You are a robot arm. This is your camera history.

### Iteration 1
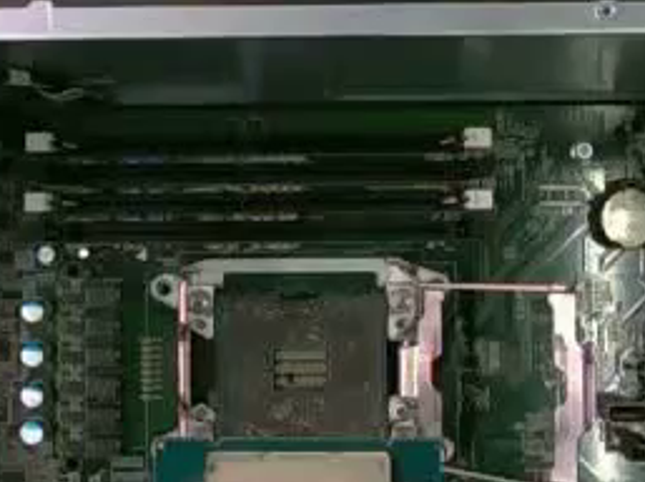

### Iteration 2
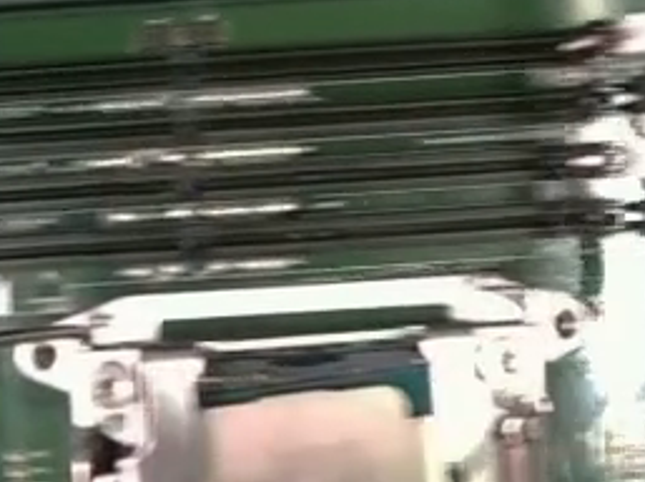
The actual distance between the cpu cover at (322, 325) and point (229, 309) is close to 17mm.
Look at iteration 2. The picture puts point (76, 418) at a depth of 176mm.
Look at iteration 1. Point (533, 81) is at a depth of 320mm.
